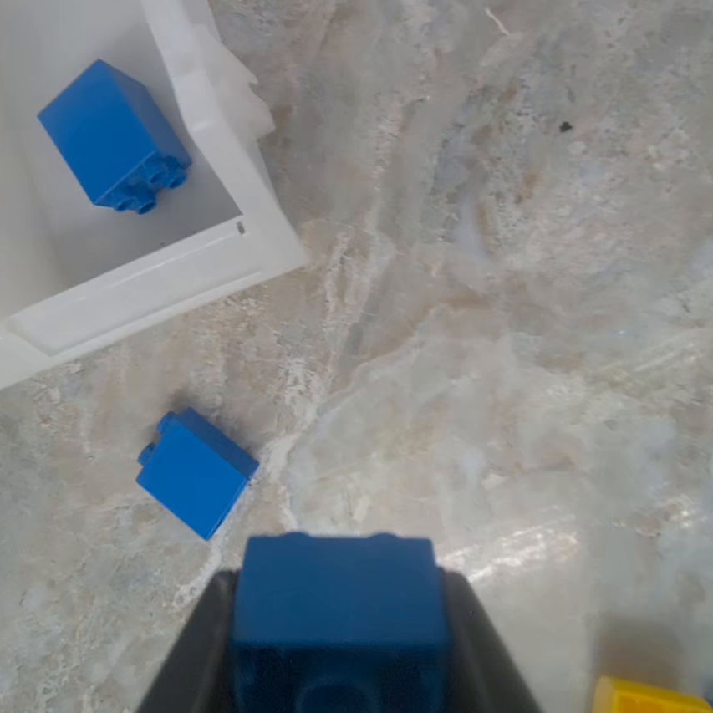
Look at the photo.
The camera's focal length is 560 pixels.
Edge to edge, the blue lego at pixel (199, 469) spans 39 mm.
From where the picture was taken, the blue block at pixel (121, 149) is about 202 mm away.
